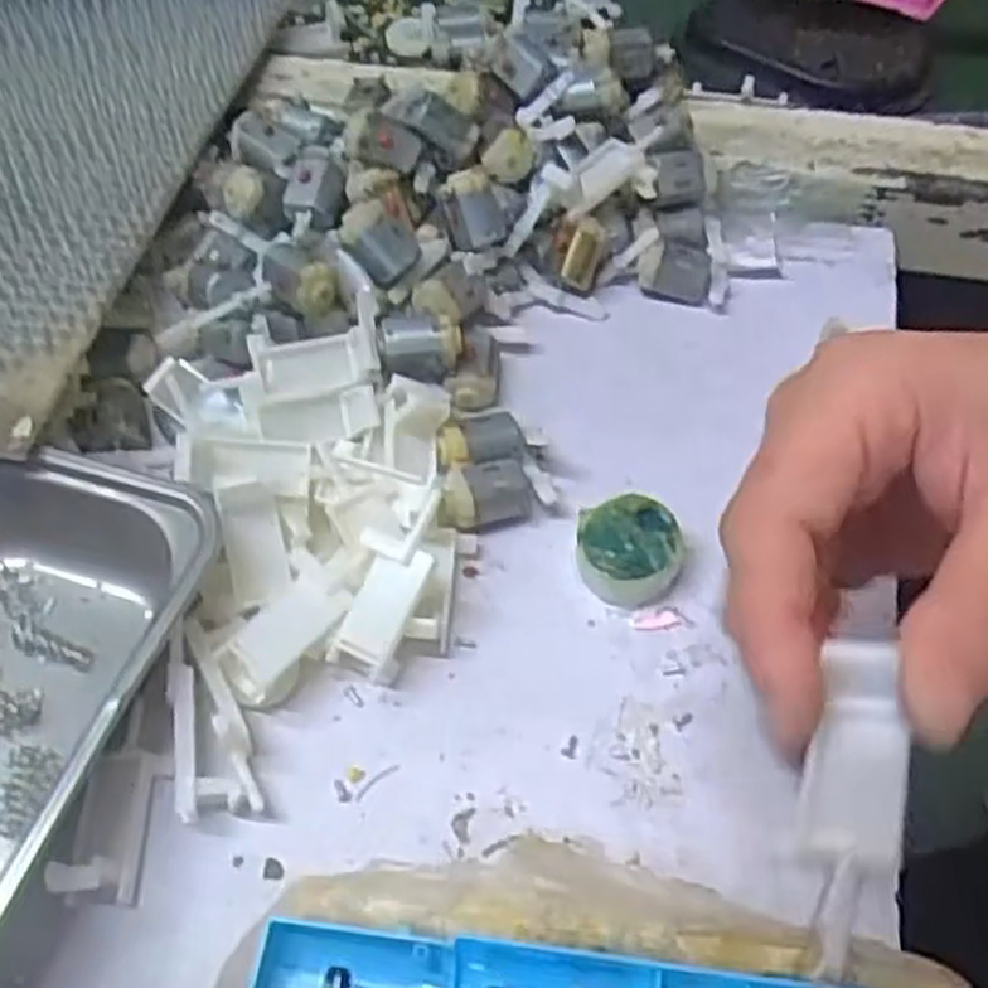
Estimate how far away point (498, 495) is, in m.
0.330
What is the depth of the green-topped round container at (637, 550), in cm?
32.4
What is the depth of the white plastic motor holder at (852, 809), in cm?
18.6
